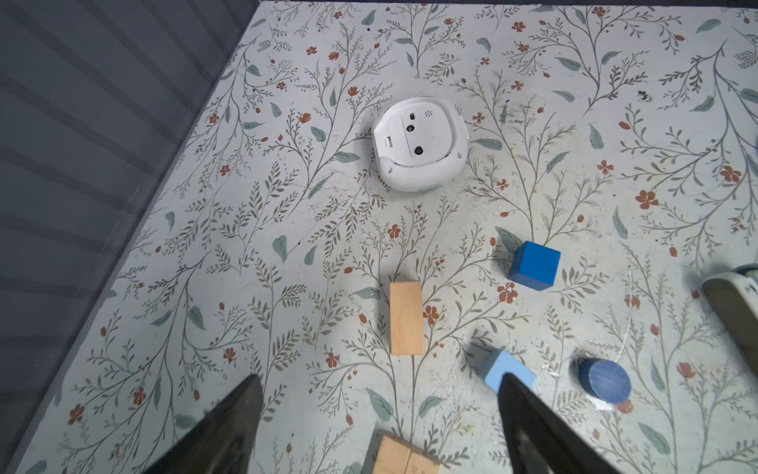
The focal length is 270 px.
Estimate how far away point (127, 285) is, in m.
0.331
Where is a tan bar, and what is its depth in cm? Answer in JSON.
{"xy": [406, 318], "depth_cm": 23.8}
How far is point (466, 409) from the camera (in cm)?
23.5
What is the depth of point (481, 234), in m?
0.279
